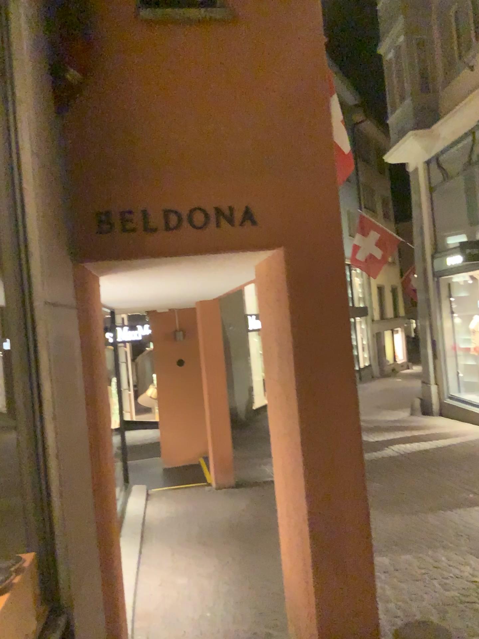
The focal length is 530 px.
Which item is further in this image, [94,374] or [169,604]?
[169,604]

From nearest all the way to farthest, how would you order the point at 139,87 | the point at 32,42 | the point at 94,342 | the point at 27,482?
the point at 27,482 → the point at 32,42 → the point at 139,87 → the point at 94,342

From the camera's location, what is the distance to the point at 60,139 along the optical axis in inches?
82.4

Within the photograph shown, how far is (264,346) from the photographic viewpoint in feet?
9.28

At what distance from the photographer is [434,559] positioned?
4172 mm

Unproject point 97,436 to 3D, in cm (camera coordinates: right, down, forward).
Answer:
(-62, 55, 233)

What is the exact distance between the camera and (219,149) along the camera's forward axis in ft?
7.83

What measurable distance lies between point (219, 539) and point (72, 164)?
3.78m

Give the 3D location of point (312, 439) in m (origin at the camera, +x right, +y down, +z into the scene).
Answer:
(0.33, 0.58, 2.42)

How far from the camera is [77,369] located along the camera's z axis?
1.90m

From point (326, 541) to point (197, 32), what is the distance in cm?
236

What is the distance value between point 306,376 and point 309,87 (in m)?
1.34

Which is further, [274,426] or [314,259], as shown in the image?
[274,426]

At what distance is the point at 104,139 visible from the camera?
7.57ft

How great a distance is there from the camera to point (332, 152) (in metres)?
2.47

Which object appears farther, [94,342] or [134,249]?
[94,342]

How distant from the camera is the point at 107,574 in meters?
2.36

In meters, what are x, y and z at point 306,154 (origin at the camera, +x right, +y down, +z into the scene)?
(0.31, -0.72, 2.44)

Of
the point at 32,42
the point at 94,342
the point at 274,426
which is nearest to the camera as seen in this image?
the point at 32,42

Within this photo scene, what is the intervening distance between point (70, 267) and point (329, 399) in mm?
1266

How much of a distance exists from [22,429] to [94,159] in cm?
118

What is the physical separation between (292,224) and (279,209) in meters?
0.09

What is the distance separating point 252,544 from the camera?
4715 millimetres
